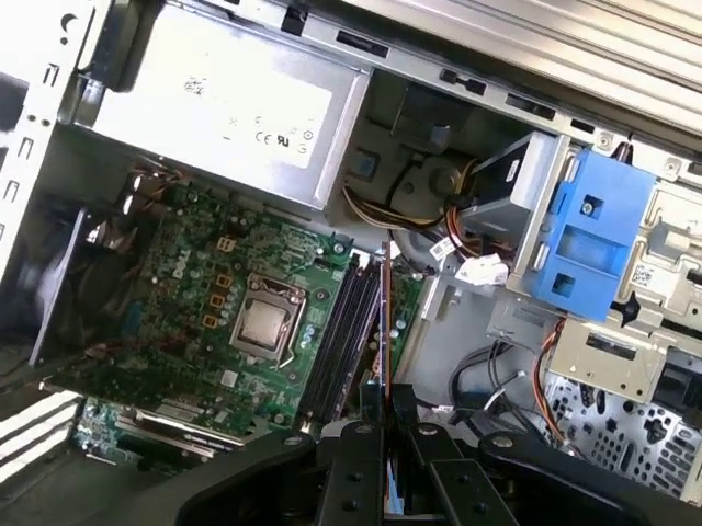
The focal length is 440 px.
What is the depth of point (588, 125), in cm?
22.3
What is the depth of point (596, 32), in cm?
21.1
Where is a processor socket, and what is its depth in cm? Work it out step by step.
Pixel: (264, 331)
Endpoints: (256, 356), (279, 282)
Size in the image = sqrt((279 - 256)^2 + (356 - 282)^2) = 77 px
Physical size ≈ 6.7 cm
Depth = focal length * physical size / size in the image = 440 * 6.7 / 77 = 38.3 cm
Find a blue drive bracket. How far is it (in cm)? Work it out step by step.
Pixel: (596, 210)
Endpoints: (562, 308), (616, 160)
Size in the image = sqrt((616 - 562)^2 + (308 - 160)^2) = 158 px
Physical size ≈ 8.1 cm
Depth = focal length * physical size / size in the image = 440 * 8.1 / 158 = 22.6 cm
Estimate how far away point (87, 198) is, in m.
0.264
